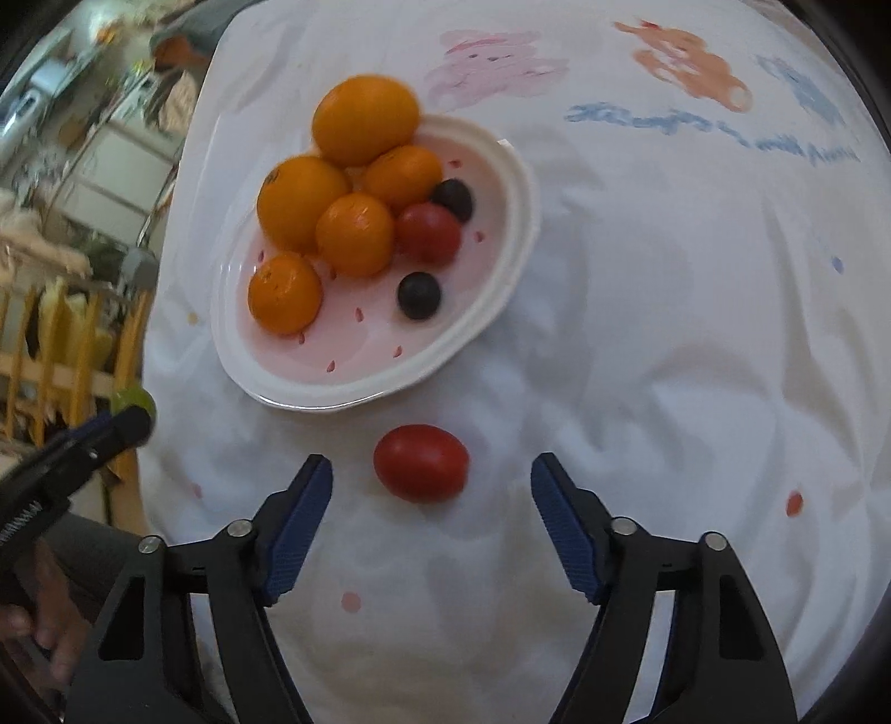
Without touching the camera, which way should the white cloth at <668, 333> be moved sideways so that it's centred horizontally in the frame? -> left
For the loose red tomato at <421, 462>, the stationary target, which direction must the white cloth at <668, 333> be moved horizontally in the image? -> left
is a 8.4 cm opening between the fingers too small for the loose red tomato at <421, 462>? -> no
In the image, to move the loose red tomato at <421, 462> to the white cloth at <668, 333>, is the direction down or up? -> up
